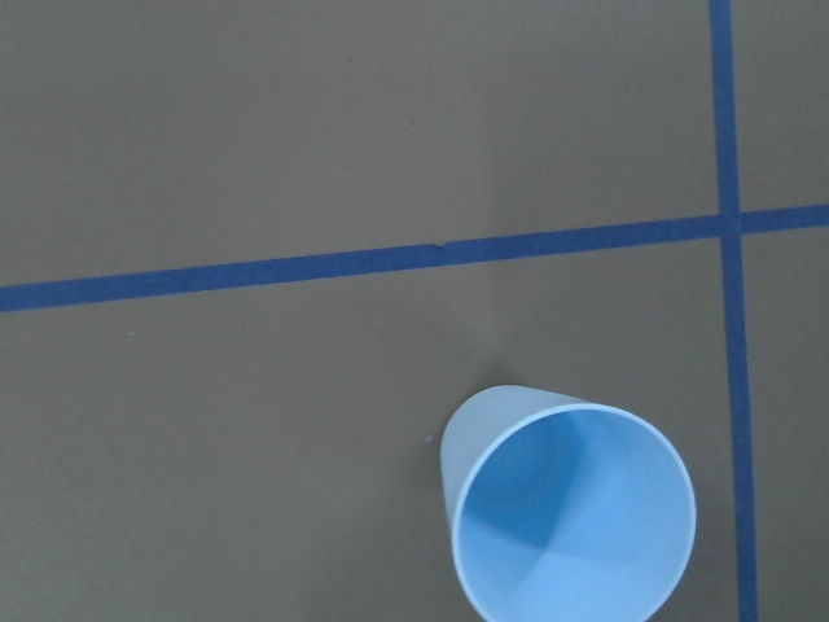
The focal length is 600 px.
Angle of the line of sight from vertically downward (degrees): 9
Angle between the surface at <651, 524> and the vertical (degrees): 13
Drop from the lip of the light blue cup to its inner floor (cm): 8
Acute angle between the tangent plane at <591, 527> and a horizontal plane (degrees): 78
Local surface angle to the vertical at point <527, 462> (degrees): 76
